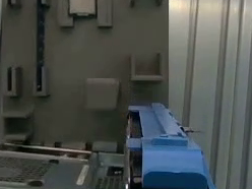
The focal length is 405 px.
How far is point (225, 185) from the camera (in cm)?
51.5
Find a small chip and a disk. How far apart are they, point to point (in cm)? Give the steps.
Small chip: pixel (80, 1), depth ≈ 49.5 cm
Disk: pixel (166, 184), depth ≈ 11.2 cm
Difference across the image ≈ 13.4 cm
Depth difference = 49.5 - 11.2 = 38.3 cm
Straight-line distance = √(difference across the image² + depth difference²) = √(13.4² + 38.3²) = 40.6 cm
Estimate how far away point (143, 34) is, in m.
0.504
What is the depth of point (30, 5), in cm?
50.4
